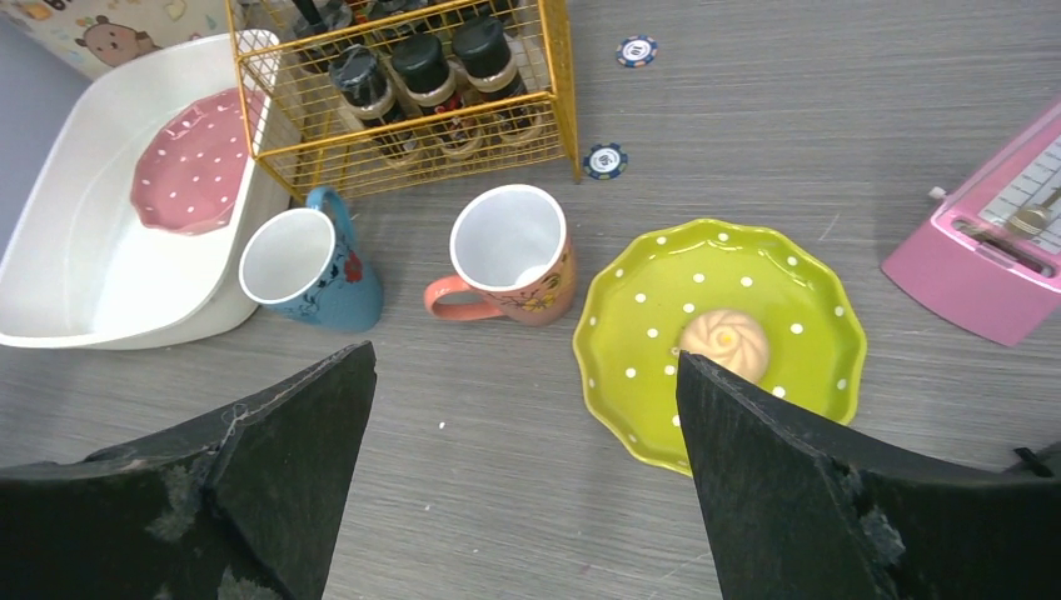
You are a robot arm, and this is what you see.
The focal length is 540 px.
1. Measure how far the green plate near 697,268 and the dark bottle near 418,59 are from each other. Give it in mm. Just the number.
264
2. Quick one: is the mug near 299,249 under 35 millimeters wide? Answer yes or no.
no
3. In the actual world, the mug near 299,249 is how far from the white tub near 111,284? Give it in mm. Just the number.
315
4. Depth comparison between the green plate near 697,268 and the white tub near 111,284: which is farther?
white tub
